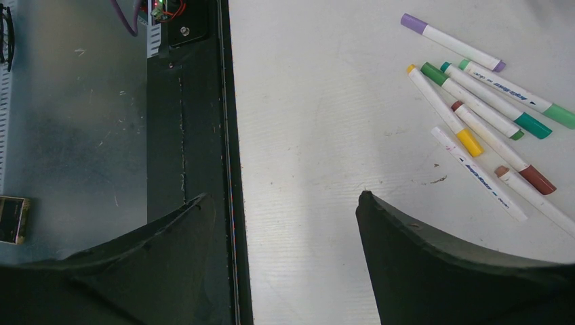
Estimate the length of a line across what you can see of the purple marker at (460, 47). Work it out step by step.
True size ≈ 12.2 cm
Edge pixels: (402, 18), (503, 68)
Apparent size = √((503 − 402)² + (68 − 18)²) = 113 px
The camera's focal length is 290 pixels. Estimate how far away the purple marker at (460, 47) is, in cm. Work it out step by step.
Distance = focal length × true size / apparent size = 290 × 12.2 / 113 = 31.3 cm
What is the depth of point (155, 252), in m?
0.083
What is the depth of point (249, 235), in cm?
37.4
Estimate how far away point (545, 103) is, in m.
0.284
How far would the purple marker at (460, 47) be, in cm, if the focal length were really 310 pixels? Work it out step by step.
Distance = focal length × true size / apparent size = 310 × 12.2 / 113 = 33.5 cm
